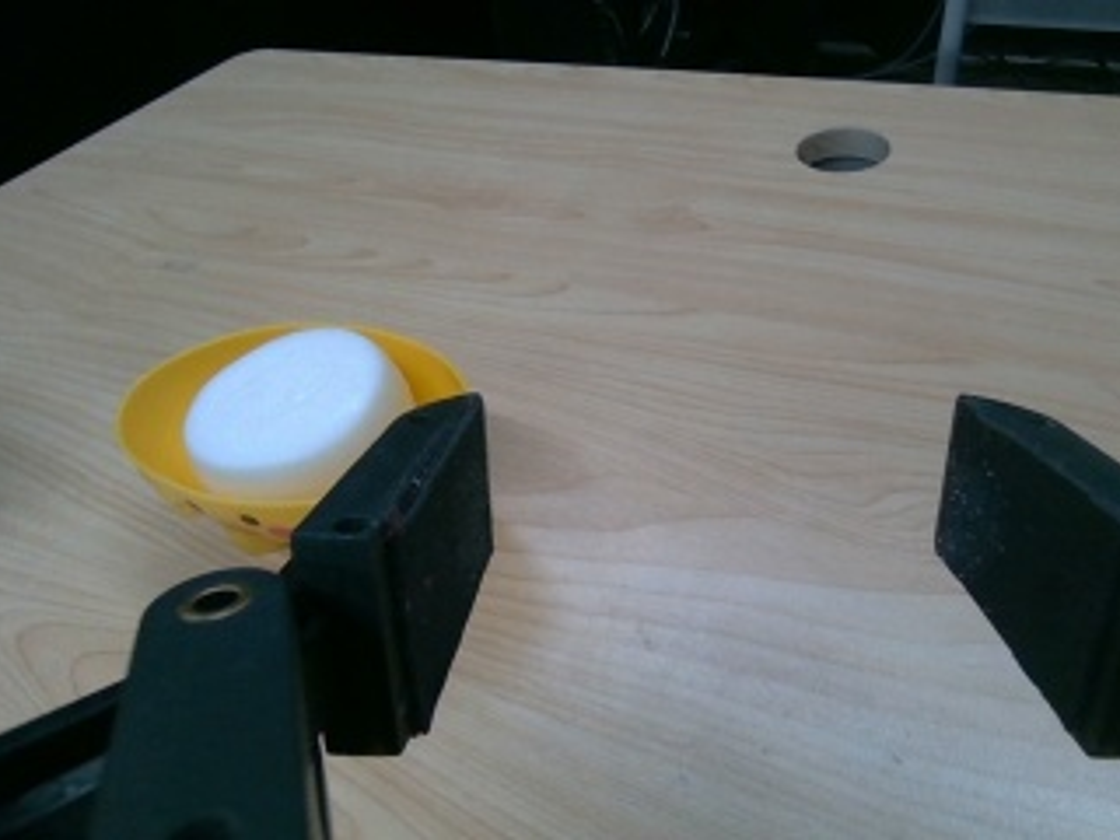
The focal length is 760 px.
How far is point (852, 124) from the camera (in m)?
0.430
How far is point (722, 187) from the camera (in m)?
0.400
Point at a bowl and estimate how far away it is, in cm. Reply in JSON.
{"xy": [162, 425], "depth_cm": 25.0}
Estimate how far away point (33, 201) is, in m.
0.496
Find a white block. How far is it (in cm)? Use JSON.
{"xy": [295, 407], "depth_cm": 22.5}
